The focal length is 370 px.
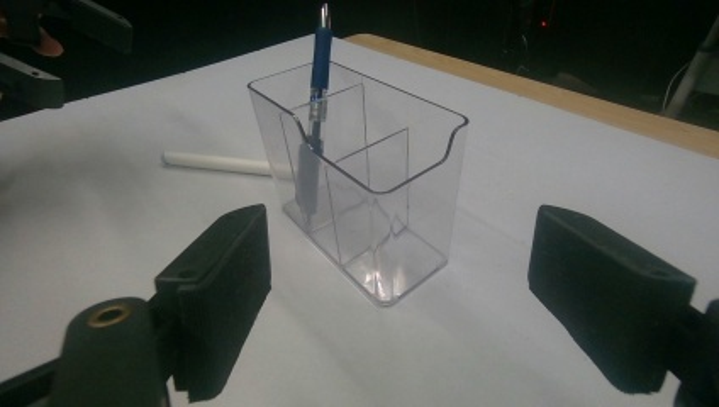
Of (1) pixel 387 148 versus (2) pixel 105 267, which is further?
(2) pixel 105 267

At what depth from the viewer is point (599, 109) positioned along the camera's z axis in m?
0.432

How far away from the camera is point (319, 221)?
230 millimetres

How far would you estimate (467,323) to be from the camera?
0.678 ft

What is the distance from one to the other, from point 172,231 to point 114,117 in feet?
0.833

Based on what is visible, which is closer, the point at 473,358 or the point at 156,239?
the point at 473,358

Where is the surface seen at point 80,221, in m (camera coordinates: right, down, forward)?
(-0.224, 0.015, 0.294)

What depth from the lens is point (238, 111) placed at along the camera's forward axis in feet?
1.434

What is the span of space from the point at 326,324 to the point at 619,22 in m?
1.983

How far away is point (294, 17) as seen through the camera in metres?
0.834

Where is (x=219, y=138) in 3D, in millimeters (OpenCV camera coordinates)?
(-147, -69, 389)

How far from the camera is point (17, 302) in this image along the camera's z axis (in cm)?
23.5

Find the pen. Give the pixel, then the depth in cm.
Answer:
[314, 102], 21.5 cm

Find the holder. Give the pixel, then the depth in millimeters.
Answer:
(373,195), 161 millimeters

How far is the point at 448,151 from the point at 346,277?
10.7 centimetres

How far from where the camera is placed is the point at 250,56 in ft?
1.932

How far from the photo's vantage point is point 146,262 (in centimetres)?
25.7

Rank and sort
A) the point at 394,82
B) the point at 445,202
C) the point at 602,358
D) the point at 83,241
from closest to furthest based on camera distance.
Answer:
the point at 602,358, the point at 445,202, the point at 83,241, the point at 394,82

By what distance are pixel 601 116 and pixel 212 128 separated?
1.436 feet
